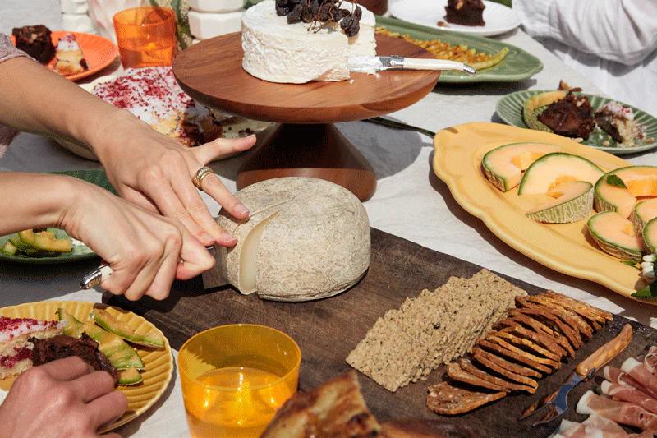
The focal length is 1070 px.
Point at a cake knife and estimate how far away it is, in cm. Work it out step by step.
Pixel: (404, 64)
Opposite edges: (346, 62), (476, 71)
Size in the image = √((476 - 346)² + (71 - 62)²) = 130 px
Physical size ≈ 14.9 cm
Depth = focal length · physical size / size in the image = 1070 · 14.9 / 130 = 122.6 cm
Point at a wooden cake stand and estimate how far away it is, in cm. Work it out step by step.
Pixel: (301, 109)
Opposite edges: (181, 85), (422, 97)
Size in the image = √((422 - 181)² + (97 - 85)²) = 241 px
Physical size ≈ 27.3 cm
Depth = focal length · physical size / size in the image = 1070 · 27.3 / 241 = 121.2 cm
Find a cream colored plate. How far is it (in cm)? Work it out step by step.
Pixel: (512, 206)
Opposite edges: (438, 132), (655, 303)
Size in the image = √((655 - 438)² + (303 - 132)²) = 276 px
Physical size ≈ 30.8 cm
Depth = focal length · physical size / size in the image = 1070 · 30.8 / 276 = 119.4 cm
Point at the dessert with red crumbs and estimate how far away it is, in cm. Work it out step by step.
Pixel: (161, 104)
Opposite edges: (105, 81), (220, 134)
Size in the image = √((220 - 105)² + (134 - 81)²) = 127 px
Physical size ≈ 15.9 cm
Depth = focal length · physical size / size in the image = 1070 · 15.9 / 127 = 134.0 cm
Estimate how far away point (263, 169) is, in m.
1.23
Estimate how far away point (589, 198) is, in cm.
119.6
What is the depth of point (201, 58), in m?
1.25
